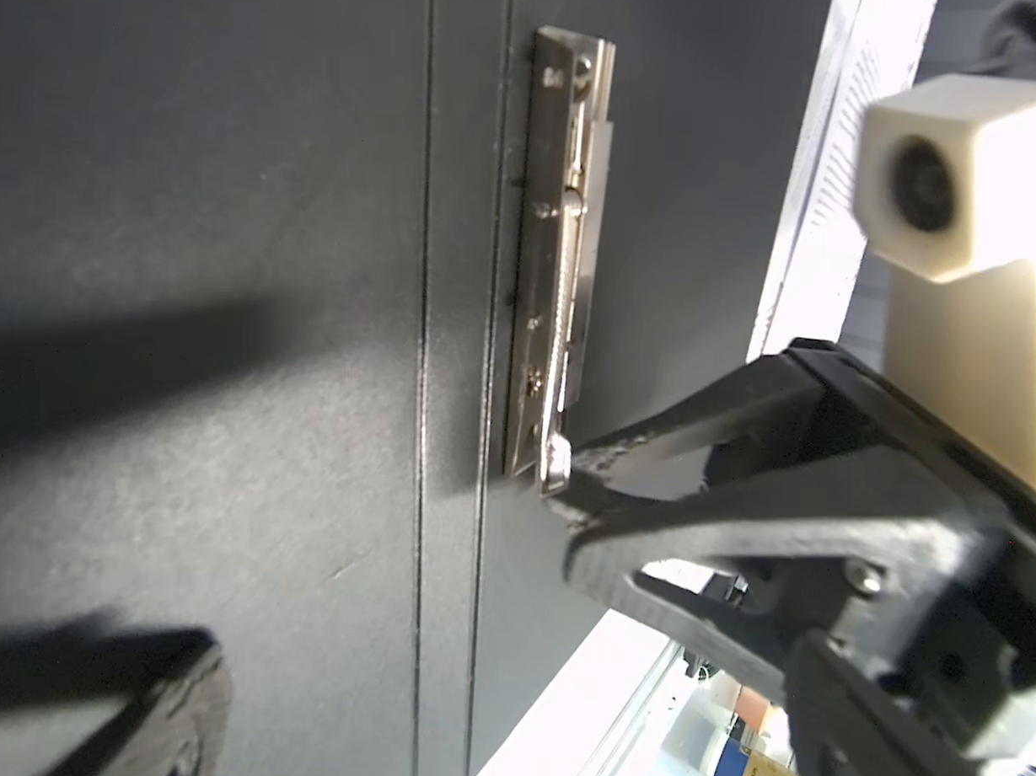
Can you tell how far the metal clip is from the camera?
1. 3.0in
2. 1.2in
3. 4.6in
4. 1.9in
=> 3.
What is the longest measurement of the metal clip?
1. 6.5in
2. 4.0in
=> 2.
